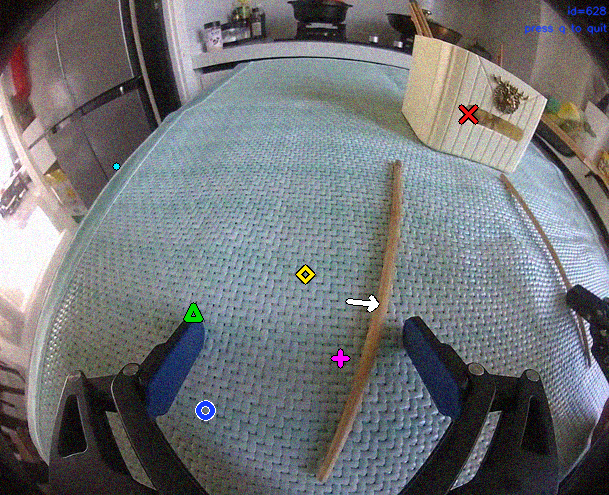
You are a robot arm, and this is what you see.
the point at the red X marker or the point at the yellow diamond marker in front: point at the yellow diamond marker
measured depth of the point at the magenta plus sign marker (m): 0.104
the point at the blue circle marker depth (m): 0.087
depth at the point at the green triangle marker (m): 0.116
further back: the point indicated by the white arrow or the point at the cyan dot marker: point at the cyan dot marker
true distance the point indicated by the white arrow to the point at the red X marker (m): 0.224
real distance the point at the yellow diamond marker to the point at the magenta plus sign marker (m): 0.050
